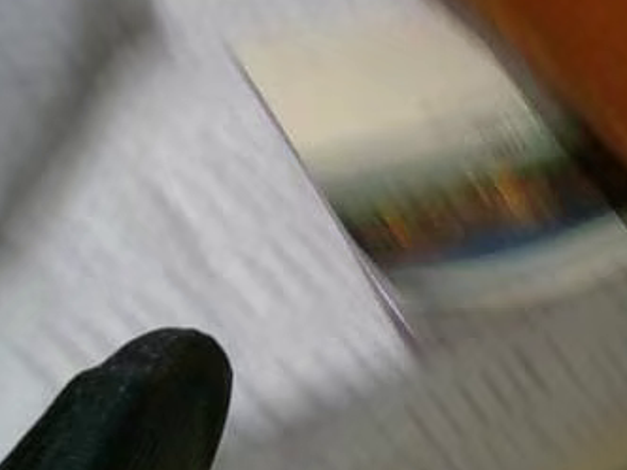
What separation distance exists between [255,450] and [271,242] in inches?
5.04

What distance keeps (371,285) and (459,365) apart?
0.069m

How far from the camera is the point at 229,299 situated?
0.431 metres

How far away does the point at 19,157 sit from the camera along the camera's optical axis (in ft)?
1.430

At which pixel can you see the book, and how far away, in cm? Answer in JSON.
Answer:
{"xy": [442, 167], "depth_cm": 50.9}

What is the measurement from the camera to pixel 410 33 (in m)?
0.631

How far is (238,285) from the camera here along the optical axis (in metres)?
0.437

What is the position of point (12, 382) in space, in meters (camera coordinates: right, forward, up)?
(-0.146, 0.389, -0.073)

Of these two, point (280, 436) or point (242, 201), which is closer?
point (280, 436)

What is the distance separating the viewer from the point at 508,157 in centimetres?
51.6

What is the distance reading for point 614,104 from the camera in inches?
17.82

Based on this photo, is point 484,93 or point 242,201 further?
point 484,93

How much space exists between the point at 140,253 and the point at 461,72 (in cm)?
28.7

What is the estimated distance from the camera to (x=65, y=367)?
1.306 feet

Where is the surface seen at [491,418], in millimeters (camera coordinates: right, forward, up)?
(105, 437, -108)

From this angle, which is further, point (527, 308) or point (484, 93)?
point (484, 93)

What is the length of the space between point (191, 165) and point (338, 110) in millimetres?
114

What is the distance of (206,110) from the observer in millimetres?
551
